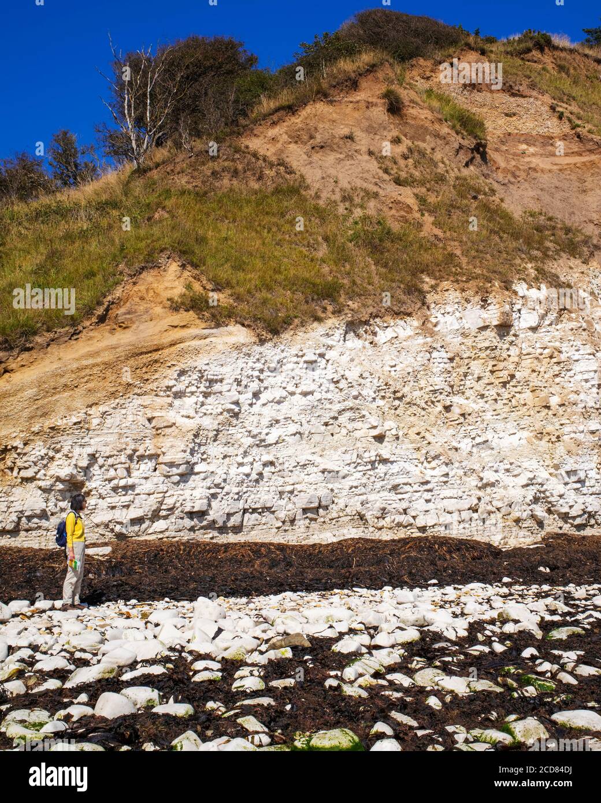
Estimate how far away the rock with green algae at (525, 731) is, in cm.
437.1
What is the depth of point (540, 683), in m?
5.414
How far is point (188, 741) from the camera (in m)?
4.070
